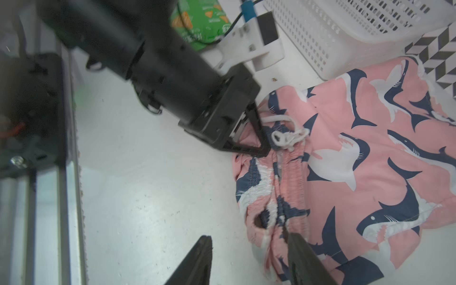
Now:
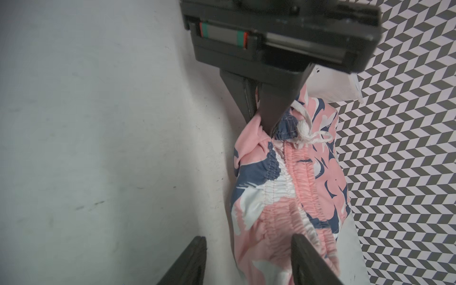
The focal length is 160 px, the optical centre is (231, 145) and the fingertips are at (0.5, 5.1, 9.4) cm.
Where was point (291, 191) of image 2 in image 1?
[267, 191]
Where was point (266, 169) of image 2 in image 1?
[248, 180]
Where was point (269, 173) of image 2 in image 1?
[251, 182]
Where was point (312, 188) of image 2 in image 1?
[298, 181]
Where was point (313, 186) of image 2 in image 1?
[299, 179]
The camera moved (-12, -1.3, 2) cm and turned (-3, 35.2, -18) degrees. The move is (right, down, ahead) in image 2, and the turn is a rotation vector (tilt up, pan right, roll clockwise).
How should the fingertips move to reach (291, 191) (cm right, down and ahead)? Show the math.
Match in image 1: (267, 191)
Lens distortion: small
With the camera's turn undone = (267, 191) rotated by (3, -35.2, 18) degrees = (150, 178)
Parallax in x = 150 - 291 = -141 px
Pixels from centre = 150 - 231 = -81 px
Depth = (focal length * move right - pixels from centre * move ahead) / parallax = (160 * (-12) - (-81) * 2) / (-141) = (-1920 - (-162)) / (-141) = -1758 / (-141) = 12.5 cm
Right of the camera: about 4.6 cm
Down from the camera: about 3.3 cm
From the fingertips = (right, down, depth) - fingertips = (4.6, 3.3, 12.5) - (0.5, 5.1, 9.4) = (4.1, -1.8, 3.1) cm
Between the fingers? no
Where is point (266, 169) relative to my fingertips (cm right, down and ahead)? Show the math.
Match in image 1: (248, 180)
Lens distortion: small
With the camera's turn undone = (248, 180) rotated by (3, -35.2, 18) degrees = (131, 163)
Parallax in x = 131 - 266 = -135 px
Pixels from centre = 131 - 231 = -100 px
Depth = (focal length * move right - pixels from centre * move ahead) / parallax = (160 * (-12) - (-100) * 2) / (-135) = (-1920 - (-200)) / (-135) = -1720 / (-135) = 12.7 cm
Right of the camera = (x - centre x) * depth / focal length = (266 - 231) * 12.7 / 160 = 2.8 cm
Down from the camera = (y - centre y) * depth / focal length = (169 - 145) * 12.7 / 160 = 1.9 cm
From the fingertips = (right, down, depth) - fingertips = (2.8, 1.9, 12.7) - (0.5, 5.1, 9.4) = (2.3, -3.2, 3.3) cm
Between the fingers? no
